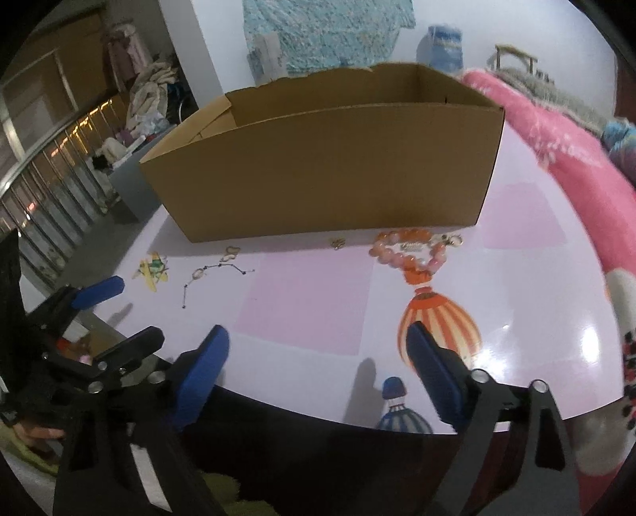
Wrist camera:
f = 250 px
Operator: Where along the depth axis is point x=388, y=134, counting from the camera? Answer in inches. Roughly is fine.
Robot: 5 inches
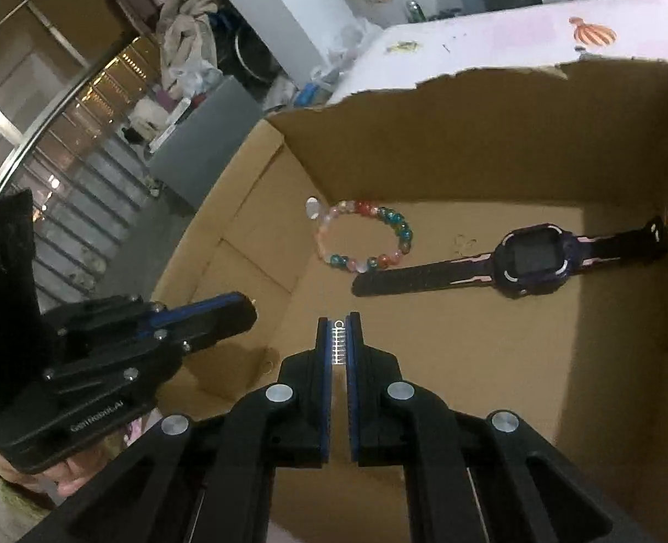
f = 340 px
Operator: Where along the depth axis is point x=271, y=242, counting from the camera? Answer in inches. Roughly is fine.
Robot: 11 inches
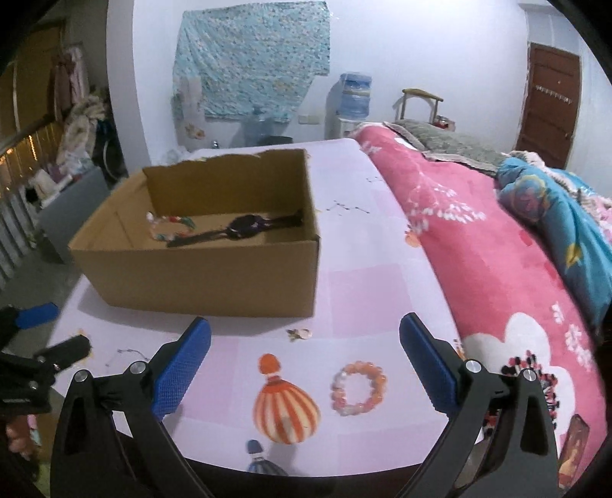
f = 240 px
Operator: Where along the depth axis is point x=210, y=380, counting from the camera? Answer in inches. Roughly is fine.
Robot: 8 inches
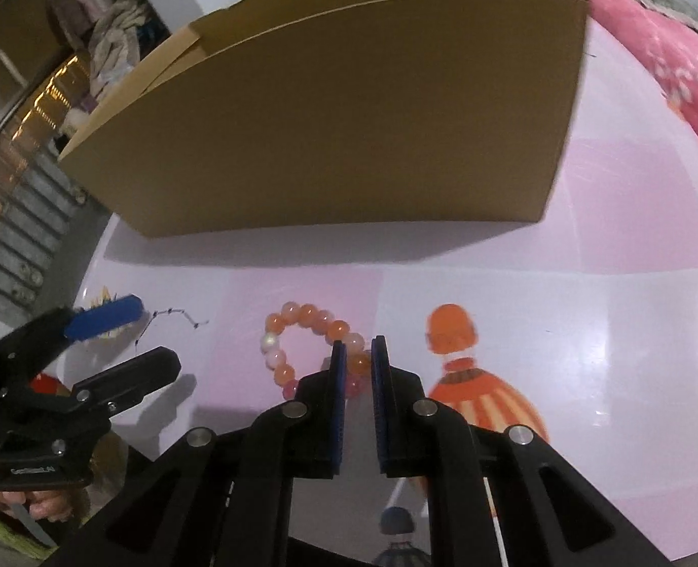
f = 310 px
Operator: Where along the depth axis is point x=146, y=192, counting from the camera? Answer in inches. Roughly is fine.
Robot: 6 inches
